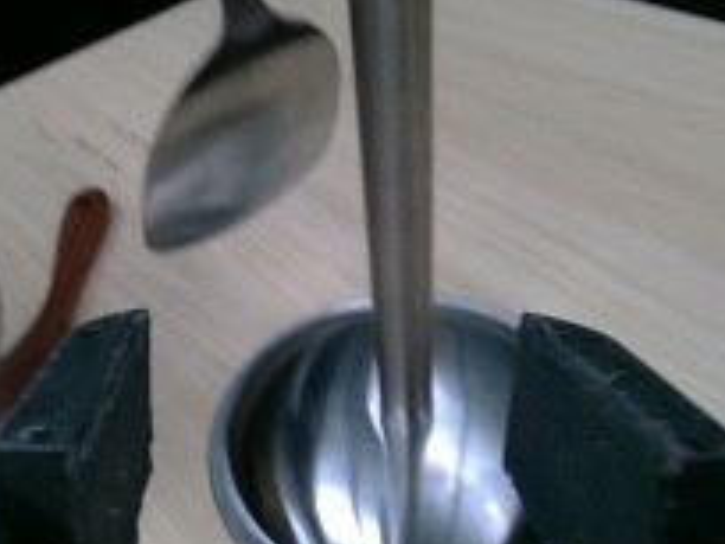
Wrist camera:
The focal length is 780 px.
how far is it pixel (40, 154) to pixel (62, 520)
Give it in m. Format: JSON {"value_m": 0.435}
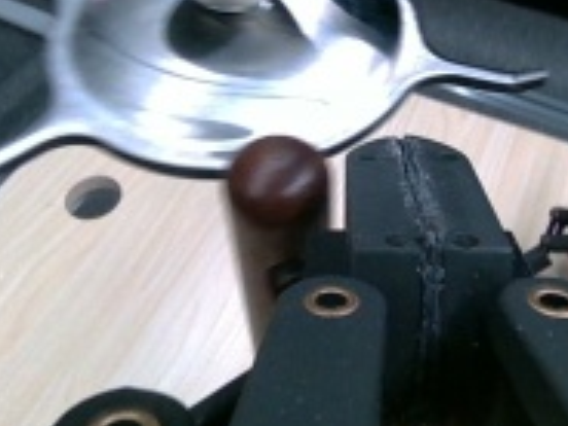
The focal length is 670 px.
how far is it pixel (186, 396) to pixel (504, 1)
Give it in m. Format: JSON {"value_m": 1.411}
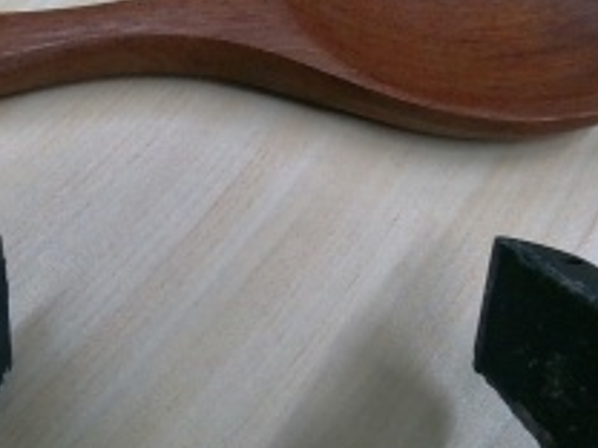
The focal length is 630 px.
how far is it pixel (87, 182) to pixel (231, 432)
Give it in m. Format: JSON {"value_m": 0.054}
